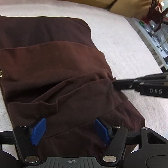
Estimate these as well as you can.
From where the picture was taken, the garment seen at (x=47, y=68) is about 16 centimetres away.
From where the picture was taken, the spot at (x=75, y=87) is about 17 centimetres away.
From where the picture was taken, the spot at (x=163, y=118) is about 31 centimetres away.
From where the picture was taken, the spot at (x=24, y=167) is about 5 centimetres away.
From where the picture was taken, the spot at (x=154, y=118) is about 29 centimetres away.
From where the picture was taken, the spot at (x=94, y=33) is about 32 centimetres away.
